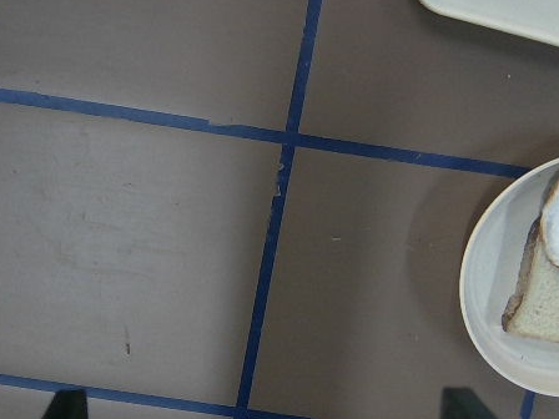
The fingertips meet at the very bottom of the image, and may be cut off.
the plate near (550, 368) lateral offset from jaws - 264 millimetres right
jaw tips to the plate near (550, 368) forward along the approach axis - 302 millimetres
